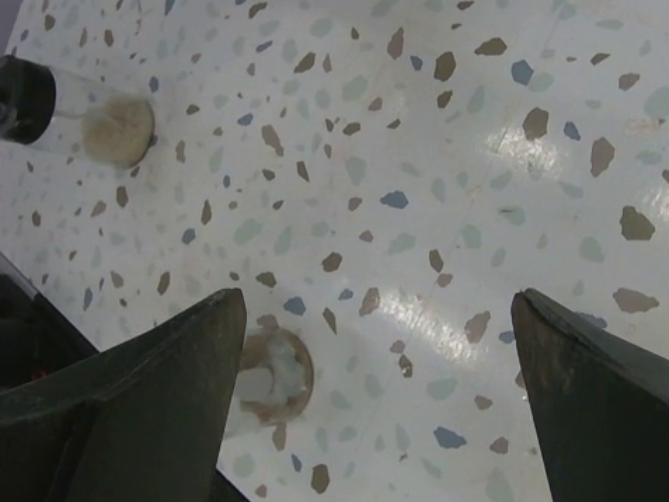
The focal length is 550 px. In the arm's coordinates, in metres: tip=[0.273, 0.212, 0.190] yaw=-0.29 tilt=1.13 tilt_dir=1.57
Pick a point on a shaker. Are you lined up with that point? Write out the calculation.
Shaker: pixel (41, 107)
Spot straight below the gripper: (542, 312)
Offset right in the image ≈ -0.322 m
Offset up in the image ≈ 0.146 m
Image right, in the arm's axes = (cos(yaw), sin(yaw)) = (cos(-0.29), sin(-0.29)) = (0.958, -0.286)
Image up, in the arm's axes = (-sin(yaw), cos(yaw)) = (0.286, 0.958)
Move = offset right × image right + offset up × image up = -0.322 × (0.958, -0.286) + 0.146 × (0.286, 0.958) = (-0.267, 0.232) m
Target = tip + move = (0.273, 0.212) + (-0.267, 0.232) = (0.006, 0.444) m
Length of the move = √((-0.267)² + 0.232²) = 0.354 m
Lined up (within 0.02 m)? 0.354 ≥ 0.02, so no
